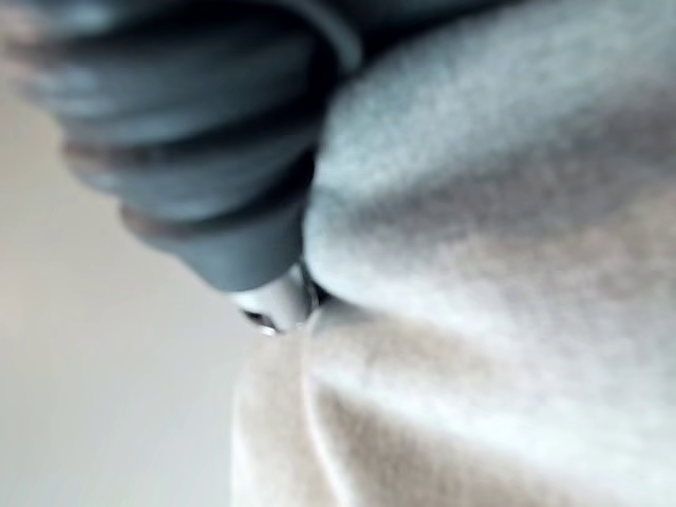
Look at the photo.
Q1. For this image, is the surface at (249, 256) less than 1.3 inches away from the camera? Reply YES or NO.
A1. NO

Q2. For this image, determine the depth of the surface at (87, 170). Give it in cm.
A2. 6.0 centimetres from the camera.

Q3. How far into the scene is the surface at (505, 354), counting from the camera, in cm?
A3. Approximately 6.5 centimetres.

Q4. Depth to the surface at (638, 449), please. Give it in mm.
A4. Approximately 61 millimetres.

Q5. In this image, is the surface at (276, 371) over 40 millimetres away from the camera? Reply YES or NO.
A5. YES

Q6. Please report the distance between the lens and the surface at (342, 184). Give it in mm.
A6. Its depth is about 69 millimetres.

